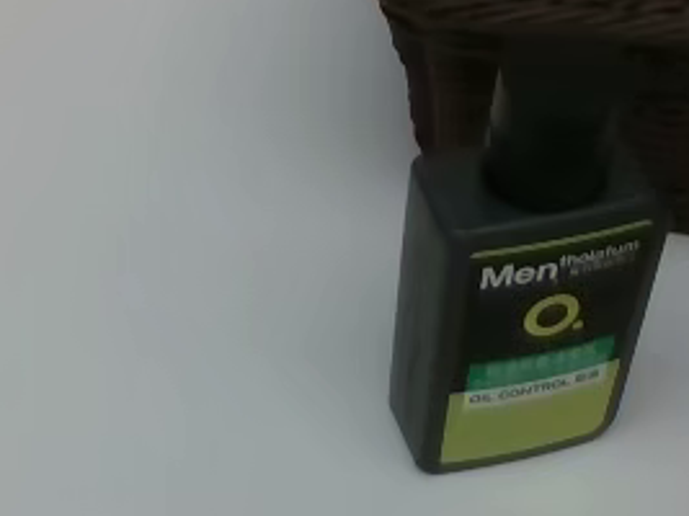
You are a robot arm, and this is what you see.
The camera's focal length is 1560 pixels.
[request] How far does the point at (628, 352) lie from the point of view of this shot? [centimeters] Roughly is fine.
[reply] 51 centimeters
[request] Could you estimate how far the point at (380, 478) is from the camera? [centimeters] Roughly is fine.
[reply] 52 centimeters
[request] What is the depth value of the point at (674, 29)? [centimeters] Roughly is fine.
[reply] 51 centimeters
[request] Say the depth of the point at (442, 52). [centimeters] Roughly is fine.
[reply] 54 centimeters
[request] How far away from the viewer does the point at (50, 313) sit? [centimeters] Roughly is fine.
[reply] 57 centimeters
